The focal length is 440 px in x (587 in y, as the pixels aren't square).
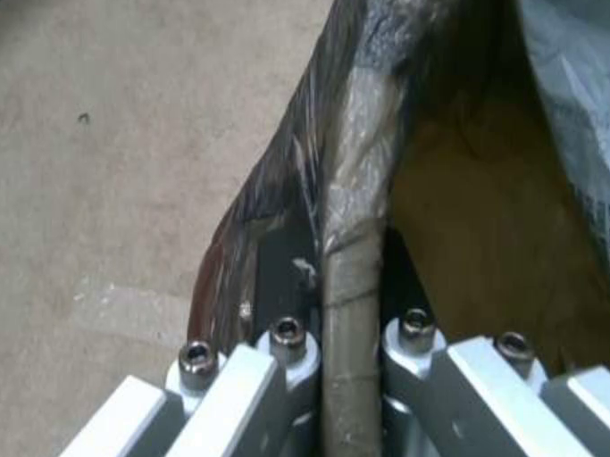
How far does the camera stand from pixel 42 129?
578 mm

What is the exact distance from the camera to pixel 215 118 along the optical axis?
619mm

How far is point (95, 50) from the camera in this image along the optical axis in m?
0.679

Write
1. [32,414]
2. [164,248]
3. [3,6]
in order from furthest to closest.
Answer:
[3,6], [164,248], [32,414]

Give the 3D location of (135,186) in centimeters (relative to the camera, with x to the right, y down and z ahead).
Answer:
(-21.7, -4.1, 54.2)

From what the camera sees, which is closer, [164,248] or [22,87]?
[164,248]

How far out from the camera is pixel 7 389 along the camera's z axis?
1.300 feet

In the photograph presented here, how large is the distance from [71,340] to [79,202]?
0.488 feet

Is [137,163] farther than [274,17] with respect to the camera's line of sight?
No

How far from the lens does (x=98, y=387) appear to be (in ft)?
1.340

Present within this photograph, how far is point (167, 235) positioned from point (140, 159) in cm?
10.8

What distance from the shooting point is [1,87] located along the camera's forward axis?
2.027ft

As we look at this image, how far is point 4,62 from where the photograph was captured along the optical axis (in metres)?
0.648

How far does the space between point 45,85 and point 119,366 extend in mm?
395

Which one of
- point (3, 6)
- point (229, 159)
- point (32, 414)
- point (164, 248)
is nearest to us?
point (32, 414)

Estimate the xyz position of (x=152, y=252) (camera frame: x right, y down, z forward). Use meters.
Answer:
(-0.178, 0.021, 0.495)

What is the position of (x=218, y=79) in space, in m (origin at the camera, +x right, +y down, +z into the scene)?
(-0.134, -0.172, 0.665)

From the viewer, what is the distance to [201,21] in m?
0.742

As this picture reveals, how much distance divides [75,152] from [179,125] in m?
0.142

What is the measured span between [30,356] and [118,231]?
0.140 m

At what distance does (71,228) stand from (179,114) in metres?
0.197

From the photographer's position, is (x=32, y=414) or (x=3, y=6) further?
(x=3, y=6)

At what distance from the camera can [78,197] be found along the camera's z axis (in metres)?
0.523
